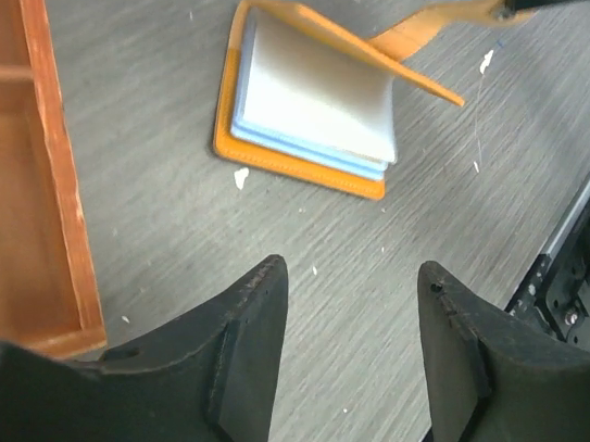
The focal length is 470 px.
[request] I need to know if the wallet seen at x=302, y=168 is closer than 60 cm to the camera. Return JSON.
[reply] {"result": true}
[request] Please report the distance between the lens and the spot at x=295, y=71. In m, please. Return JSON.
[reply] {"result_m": 0.246}
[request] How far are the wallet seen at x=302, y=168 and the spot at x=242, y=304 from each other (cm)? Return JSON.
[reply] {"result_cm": 15.3}
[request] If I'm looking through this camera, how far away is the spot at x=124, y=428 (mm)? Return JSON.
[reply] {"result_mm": 56}
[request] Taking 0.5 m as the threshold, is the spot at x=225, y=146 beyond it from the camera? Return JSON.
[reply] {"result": false}
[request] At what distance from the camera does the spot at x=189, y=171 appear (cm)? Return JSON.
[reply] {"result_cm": 22.7}
